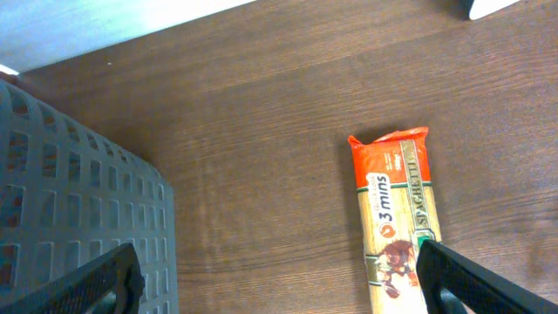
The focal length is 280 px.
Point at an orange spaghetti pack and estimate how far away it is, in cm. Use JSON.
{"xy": [392, 171], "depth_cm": 32.4}
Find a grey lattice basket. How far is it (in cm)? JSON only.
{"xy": [85, 196], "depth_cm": 23.0}
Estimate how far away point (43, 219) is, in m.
0.188
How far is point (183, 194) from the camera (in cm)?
41.1
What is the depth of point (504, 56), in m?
0.368
